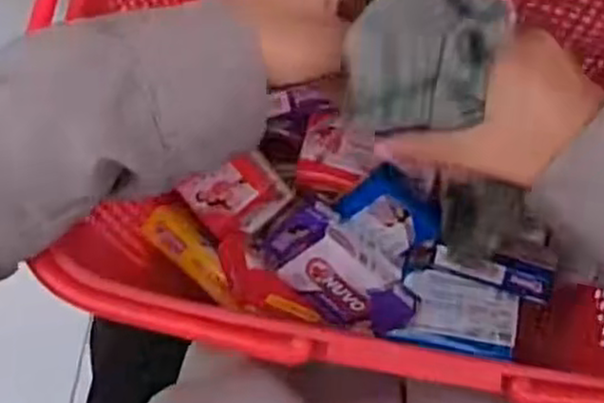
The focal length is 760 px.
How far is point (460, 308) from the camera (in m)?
0.512
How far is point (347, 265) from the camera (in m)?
0.459
